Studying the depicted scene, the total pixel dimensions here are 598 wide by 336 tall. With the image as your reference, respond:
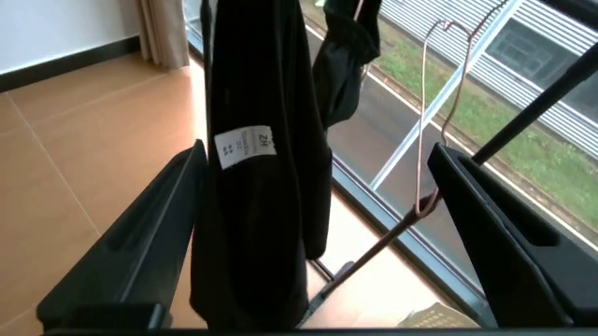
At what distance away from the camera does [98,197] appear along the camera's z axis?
1342mm

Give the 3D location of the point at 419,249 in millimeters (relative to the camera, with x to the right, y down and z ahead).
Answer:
(596, 391, 1473)

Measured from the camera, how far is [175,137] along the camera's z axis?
159.1cm

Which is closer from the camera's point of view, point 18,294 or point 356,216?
point 18,294

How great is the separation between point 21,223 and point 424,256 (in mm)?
1781

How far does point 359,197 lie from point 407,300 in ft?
1.718

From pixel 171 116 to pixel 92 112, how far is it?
0.395m

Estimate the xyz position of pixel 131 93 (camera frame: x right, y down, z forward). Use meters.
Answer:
(-0.940, -0.432, 1.695)

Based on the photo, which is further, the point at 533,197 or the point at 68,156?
the point at 68,156

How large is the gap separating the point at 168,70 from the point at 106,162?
28.55 inches

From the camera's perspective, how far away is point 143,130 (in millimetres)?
1578

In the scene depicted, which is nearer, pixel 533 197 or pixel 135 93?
pixel 533 197

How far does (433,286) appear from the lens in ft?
4.667

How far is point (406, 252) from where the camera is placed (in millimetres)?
1478

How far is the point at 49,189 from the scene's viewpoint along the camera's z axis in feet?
4.325

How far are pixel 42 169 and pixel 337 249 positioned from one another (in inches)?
55.49

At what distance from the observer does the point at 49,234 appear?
1220mm

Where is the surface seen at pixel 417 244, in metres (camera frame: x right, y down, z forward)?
(0.592, 0.367, 1.487)

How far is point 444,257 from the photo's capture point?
4.783ft

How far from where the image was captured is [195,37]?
6.389ft

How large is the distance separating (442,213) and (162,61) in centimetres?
182.0
